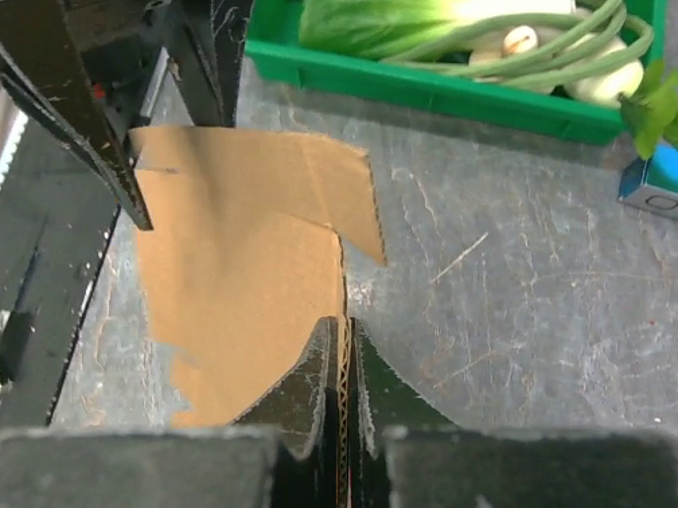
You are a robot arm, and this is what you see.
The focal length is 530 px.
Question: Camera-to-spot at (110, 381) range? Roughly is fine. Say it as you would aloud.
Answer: forty-four centimetres

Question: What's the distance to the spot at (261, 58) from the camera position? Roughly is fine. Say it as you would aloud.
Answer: forty-seven centimetres

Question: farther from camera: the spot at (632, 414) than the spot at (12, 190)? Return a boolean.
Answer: false

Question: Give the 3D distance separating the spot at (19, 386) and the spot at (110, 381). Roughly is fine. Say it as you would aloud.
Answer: eight centimetres

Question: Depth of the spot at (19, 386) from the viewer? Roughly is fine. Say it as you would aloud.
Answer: forty-four centimetres

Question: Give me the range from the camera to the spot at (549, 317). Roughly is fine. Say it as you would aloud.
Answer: forty-four centimetres

